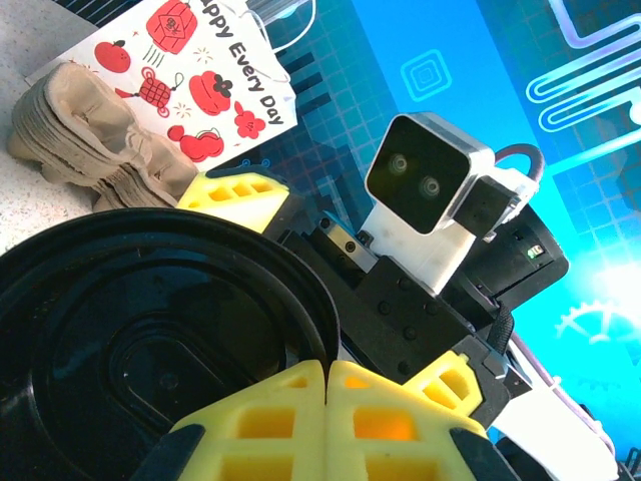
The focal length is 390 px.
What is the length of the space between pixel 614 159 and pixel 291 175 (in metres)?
0.559

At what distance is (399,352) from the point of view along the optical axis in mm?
175

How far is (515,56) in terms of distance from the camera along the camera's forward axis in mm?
662

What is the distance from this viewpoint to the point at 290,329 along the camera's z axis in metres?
0.095

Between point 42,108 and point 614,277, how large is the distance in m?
0.831

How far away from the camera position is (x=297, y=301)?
0.090 meters

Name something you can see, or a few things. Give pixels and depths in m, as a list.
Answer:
- bag (195, 60): 0.474 m

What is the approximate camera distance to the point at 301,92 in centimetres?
76.4

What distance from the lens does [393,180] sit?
170 mm

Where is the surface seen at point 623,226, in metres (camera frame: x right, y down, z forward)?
(0.503, -0.022, 0.640)

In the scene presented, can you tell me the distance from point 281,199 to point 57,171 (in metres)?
0.369

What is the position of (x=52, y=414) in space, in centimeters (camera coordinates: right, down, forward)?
(-6.6, 4.3, 9.5)

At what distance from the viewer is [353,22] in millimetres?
732

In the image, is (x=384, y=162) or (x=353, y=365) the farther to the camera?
(x=384, y=162)

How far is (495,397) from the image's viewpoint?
0.136 metres

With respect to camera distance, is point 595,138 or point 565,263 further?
point 595,138

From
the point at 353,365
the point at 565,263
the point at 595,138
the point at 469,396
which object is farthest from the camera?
the point at 595,138

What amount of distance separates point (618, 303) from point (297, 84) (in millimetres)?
694
